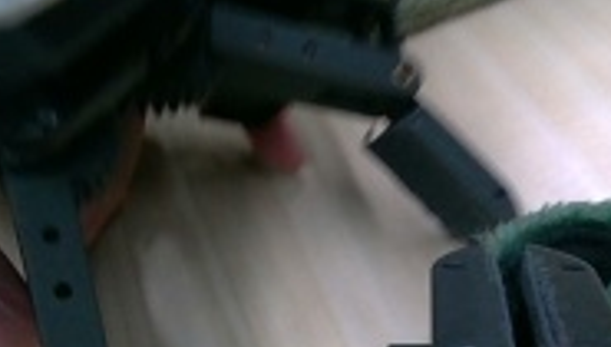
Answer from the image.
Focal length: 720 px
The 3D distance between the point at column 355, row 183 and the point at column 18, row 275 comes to 9.6 cm.
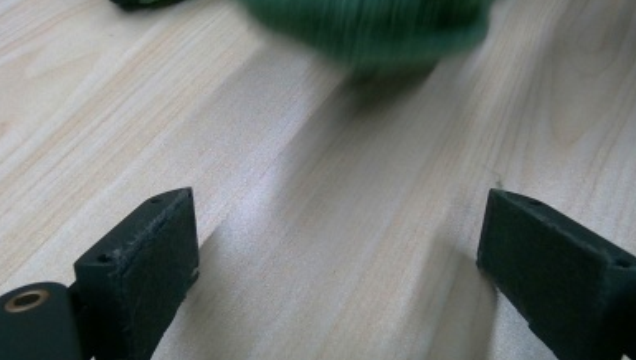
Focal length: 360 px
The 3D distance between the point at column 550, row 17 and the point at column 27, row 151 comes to 21.2 cm.
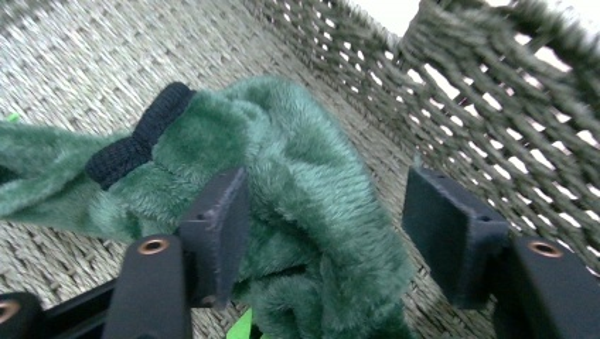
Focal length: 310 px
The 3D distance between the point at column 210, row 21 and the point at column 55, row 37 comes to 10.0 cm.
